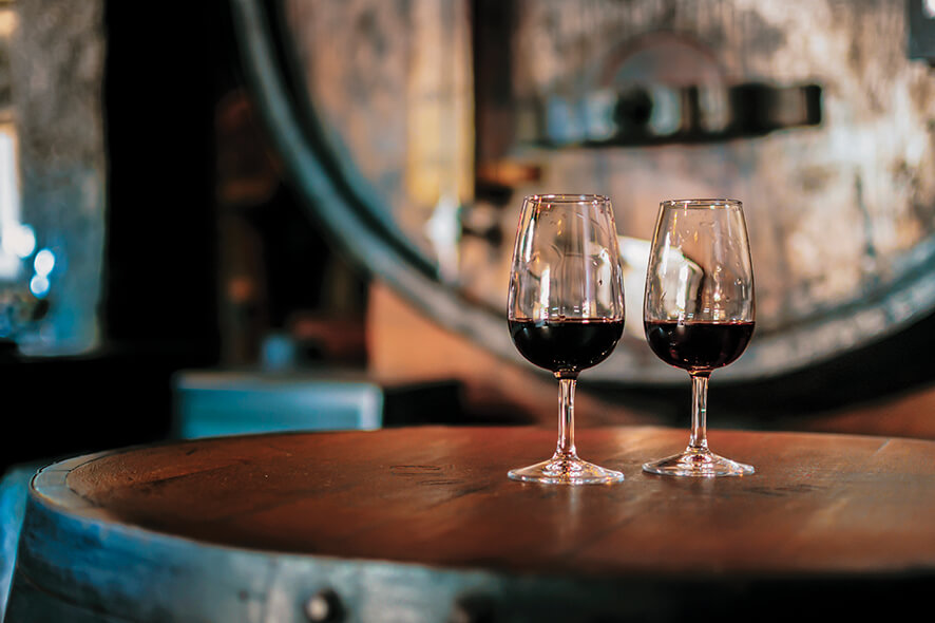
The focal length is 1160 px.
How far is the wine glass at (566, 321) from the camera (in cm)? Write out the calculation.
Edges: (566, 193), (566, 484)
Actual size ≈ 20.8 cm
Apparent size = 484 − 193 = 291 px
Depth = focal length × actual size / apparent size = 1160 × 20.8 / 291 = 82.9 cm
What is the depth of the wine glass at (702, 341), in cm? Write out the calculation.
Edges: (698, 199), (698, 477)
Actual size ≈ 21.0 cm
Apparent size = 477 − 199 = 278 px
Depth = focal length × actual size / apparent size = 1160 × 21.0 / 278 = 87.6 cm
